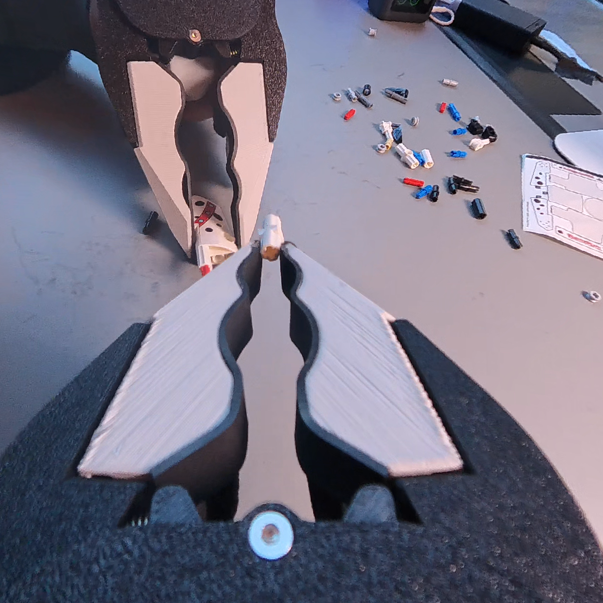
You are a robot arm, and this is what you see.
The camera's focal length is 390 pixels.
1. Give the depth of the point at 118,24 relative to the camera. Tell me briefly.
Estimated at 0.176m.
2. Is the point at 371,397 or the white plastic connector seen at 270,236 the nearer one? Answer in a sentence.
I'd say the point at 371,397.
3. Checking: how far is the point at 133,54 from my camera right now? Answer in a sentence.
Its depth is about 0.181m.
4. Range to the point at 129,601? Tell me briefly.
Roughly 0.046m.
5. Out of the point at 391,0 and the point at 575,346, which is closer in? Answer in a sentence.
The point at 575,346 is closer.
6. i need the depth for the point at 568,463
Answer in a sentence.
The point at 568,463 sits about 0.207m away.
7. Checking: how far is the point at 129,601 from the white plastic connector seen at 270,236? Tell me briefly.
Roughly 0.110m in a straight line.
